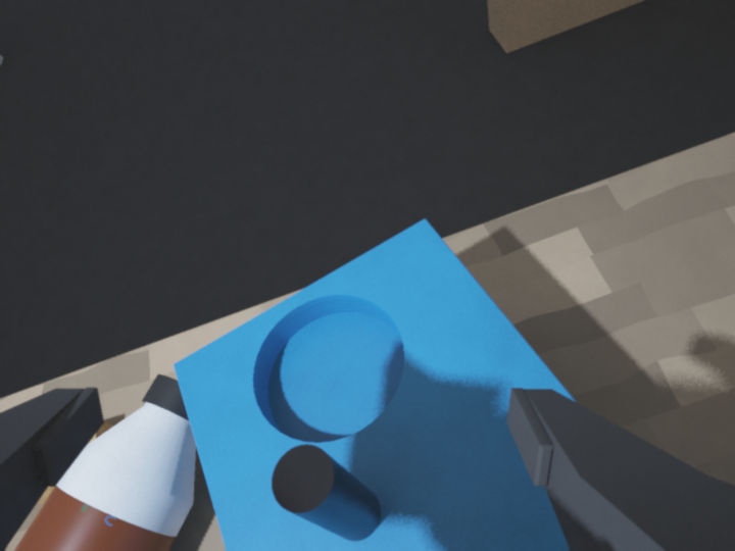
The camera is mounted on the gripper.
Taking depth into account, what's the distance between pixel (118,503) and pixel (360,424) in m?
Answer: 0.100
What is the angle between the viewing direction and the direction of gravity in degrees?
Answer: 37
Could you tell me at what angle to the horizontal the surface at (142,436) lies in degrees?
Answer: 32
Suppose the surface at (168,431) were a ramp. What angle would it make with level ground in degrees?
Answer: 52
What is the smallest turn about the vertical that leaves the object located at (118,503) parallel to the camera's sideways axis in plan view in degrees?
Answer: 67
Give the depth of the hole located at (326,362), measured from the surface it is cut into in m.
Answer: 0.013
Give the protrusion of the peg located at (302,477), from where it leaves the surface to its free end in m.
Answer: 0.044
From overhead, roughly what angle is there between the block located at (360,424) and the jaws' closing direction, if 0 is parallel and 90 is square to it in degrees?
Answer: 63
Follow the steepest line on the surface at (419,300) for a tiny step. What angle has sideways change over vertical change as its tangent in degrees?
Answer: 90
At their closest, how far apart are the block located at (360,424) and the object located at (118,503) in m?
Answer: 0.009
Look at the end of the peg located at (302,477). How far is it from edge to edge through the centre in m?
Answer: 0.015
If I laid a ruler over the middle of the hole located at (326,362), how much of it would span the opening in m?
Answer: 0.055
